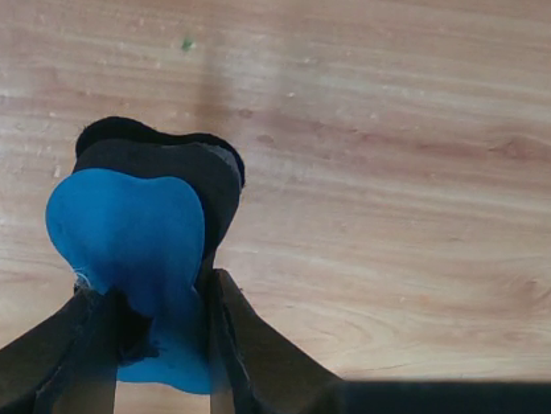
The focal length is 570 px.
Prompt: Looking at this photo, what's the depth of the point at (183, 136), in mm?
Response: 124 millimetres

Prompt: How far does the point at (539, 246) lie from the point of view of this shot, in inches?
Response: 9 inches

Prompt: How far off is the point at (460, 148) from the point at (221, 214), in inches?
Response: 5 inches

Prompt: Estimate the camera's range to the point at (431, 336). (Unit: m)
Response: 0.24 metres

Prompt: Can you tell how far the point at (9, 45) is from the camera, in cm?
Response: 18 centimetres

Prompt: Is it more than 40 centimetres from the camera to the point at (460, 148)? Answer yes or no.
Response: no

